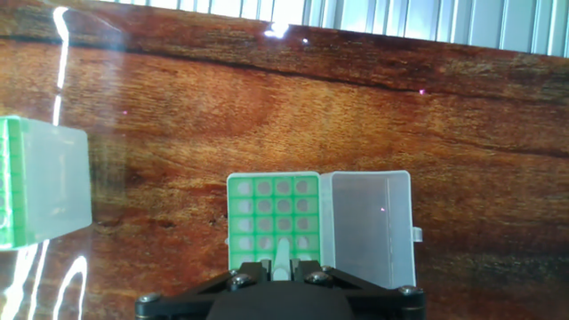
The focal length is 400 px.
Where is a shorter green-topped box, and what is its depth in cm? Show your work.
Position in the image: (44, 152)
Endpoints: (45, 123), (45, 239)
Span in the image = 239 - 123 = 116 px
Physical span ≈ 11.9 cm
Depth = focal length * physical span / span in the image = 400 * 11.9 / 116 = 41.0 cm
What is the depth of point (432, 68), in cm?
50.1
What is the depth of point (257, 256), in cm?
36.5
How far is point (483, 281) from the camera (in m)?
0.493
